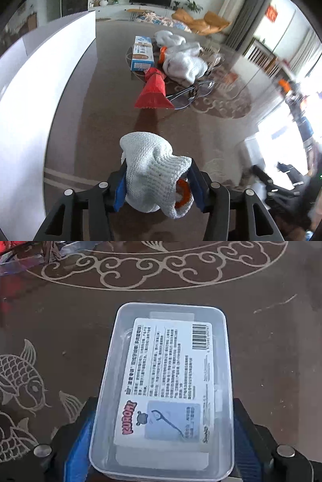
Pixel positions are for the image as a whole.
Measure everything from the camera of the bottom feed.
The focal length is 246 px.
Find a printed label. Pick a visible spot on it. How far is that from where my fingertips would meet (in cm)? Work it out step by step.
Where the fingertips would meet: at (164, 408), depth ≈ 12.9 cm
Printed label: at (166, 390), depth ≈ 10.0 cm
Forward = object depth - fingertip depth = 10.0 - 12.9 = -2.9 cm
Right of the fingertips ≈ 0.1 cm
Down from the fingertips ≈ -1.6 cm
Straight-line distance = √(forward² + right² + down²) = √((-2.9)² + 0.1² + (-1.6)²) = 3.3 cm
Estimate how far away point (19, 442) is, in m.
0.117
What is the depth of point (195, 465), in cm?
8.4
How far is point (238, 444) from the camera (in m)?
0.087
